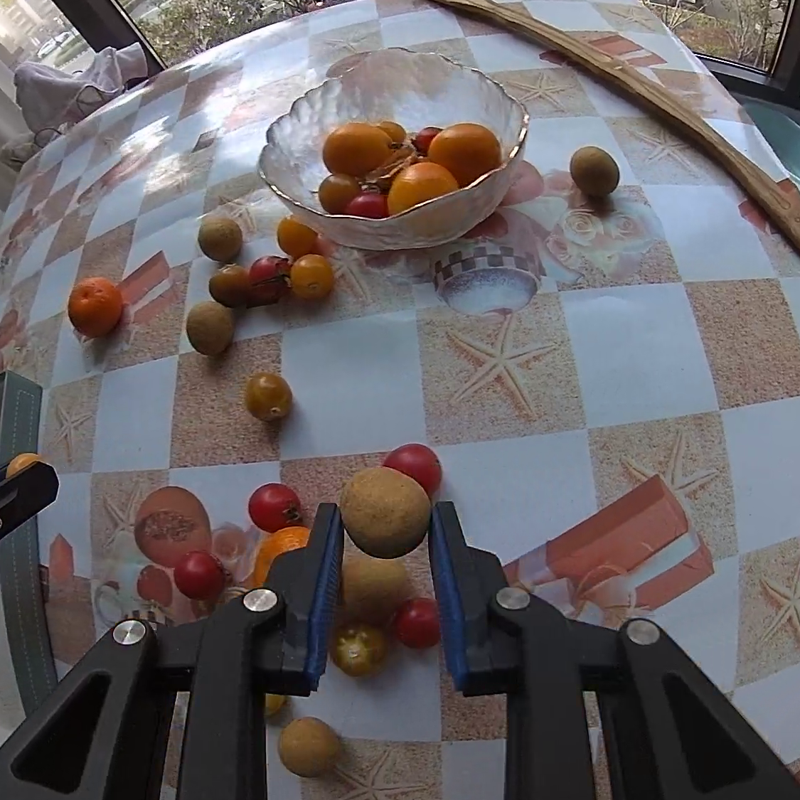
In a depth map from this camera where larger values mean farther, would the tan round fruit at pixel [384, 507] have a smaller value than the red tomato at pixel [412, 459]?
Yes

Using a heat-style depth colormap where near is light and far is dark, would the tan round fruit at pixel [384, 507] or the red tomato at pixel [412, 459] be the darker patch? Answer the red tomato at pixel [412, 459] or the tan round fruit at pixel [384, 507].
The red tomato

